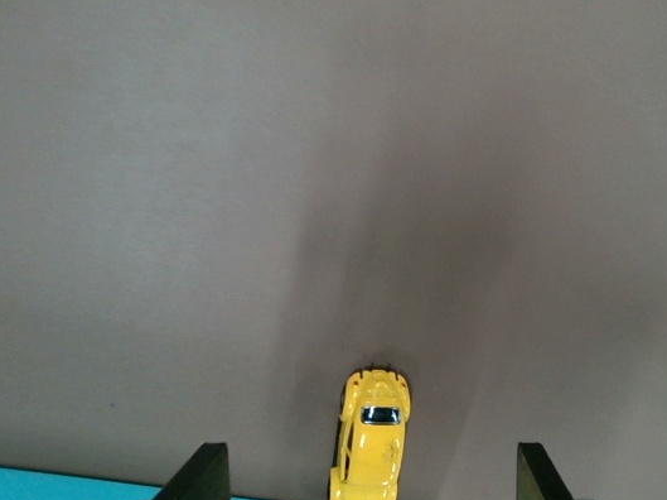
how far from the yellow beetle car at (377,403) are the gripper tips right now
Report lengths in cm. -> It's 15 centimeters.
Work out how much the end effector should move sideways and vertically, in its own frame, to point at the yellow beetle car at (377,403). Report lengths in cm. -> Move 1 centimeter left and 4 centimeters down.
